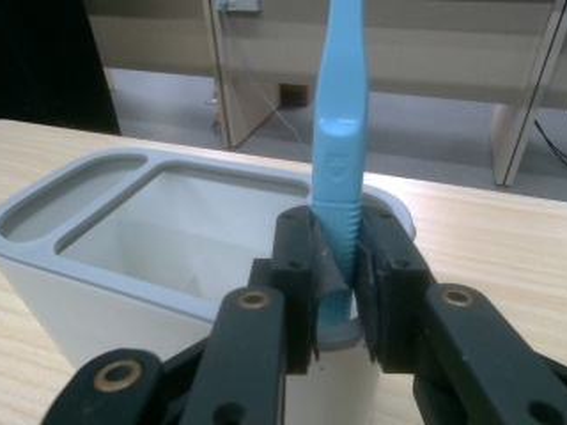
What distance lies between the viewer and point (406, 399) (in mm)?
191

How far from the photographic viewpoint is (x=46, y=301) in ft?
0.457

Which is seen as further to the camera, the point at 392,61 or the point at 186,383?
the point at 392,61

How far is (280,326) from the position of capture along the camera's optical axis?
6.1cm

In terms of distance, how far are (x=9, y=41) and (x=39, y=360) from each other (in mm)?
1243

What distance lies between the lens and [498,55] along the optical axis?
1116 mm

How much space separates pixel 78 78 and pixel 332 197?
4.789 ft

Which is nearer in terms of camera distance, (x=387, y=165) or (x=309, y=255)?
(x=309, y=255)

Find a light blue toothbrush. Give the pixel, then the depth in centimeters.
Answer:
[335, 149], 8.3 centimeters

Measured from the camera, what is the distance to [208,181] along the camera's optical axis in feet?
0.583

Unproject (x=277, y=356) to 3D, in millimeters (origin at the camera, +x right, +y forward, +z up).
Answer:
(-1, 54, -20)

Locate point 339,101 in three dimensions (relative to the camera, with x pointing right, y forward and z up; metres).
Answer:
(0.012, 0.080, 0.023)

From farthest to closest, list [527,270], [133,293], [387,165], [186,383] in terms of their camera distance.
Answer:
[387,165]
[527,270]
[133,293]
[186,383]

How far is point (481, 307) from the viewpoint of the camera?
0.064 metres

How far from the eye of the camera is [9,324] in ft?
0.807

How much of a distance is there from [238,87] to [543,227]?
143.7 centimetres

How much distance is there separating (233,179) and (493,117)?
1.839m

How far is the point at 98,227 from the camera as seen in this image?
0.149 metres

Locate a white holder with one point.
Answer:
(114, 266)
